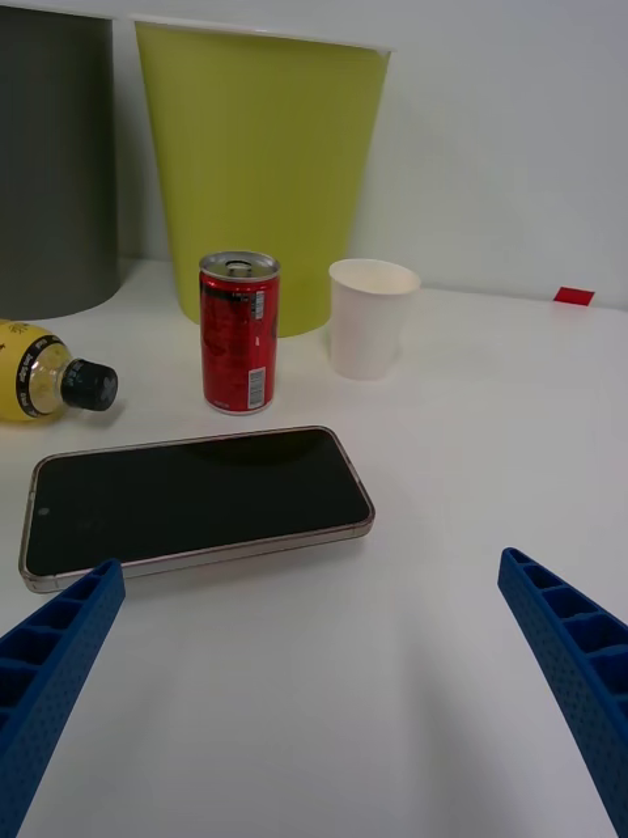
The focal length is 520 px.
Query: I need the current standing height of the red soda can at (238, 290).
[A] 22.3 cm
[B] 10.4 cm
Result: B
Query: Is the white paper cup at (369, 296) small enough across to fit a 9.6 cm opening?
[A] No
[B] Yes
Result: B
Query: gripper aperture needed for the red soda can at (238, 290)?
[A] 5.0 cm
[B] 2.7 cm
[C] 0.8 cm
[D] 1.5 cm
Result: A
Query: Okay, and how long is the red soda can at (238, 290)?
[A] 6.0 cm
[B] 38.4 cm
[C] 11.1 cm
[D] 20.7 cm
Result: C
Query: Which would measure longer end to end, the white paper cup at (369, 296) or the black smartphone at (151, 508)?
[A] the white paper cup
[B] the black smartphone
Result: B
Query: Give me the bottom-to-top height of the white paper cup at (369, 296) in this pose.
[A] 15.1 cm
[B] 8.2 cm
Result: B
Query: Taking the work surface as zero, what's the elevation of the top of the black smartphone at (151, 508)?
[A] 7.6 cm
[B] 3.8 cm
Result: B
